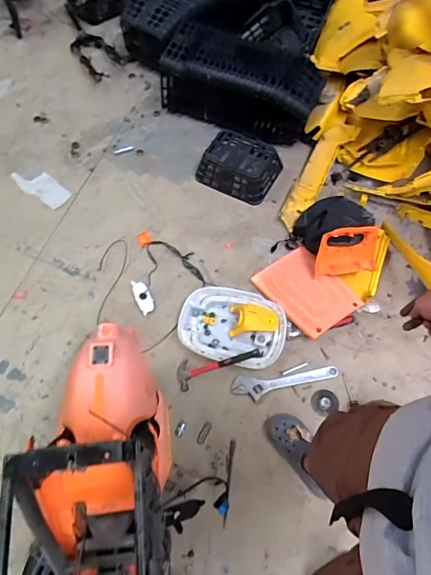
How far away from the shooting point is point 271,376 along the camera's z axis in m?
1.311

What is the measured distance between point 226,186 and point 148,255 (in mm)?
432

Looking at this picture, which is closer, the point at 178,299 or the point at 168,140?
the point at 178,299

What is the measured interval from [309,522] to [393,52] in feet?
6.086

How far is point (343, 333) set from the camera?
138.2 cm

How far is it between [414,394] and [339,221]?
2.123ft

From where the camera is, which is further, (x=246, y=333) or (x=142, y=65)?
(x=142, y=65)

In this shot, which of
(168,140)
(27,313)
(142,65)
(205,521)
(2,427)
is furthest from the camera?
(142,65)

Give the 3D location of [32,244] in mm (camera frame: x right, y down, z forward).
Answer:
(-687, -159, 1563)

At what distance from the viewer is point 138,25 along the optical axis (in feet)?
6.256

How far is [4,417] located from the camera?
1260 millimetres

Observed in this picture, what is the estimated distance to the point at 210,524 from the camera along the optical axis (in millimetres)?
1101

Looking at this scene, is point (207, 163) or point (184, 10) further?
point (184, 10)

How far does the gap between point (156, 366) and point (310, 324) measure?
523mm

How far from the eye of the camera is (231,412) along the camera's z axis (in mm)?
1259

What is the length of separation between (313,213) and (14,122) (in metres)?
1.349

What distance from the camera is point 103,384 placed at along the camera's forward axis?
0.860 meters

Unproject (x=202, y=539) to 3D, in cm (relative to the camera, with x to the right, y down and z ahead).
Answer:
(-3.7, 69.2, 108.4)

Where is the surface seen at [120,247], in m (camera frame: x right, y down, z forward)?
(-0.351, -0.147, 1.537)

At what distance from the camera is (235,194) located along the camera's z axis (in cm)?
167.4

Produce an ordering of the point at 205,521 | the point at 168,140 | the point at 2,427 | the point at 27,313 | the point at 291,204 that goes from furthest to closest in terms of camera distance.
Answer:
the point at 168,140, the point at 291,204, the point at 27,313, the point at 2,427, the point at 205,521

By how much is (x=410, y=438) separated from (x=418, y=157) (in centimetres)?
150.7

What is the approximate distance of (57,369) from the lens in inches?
52.86
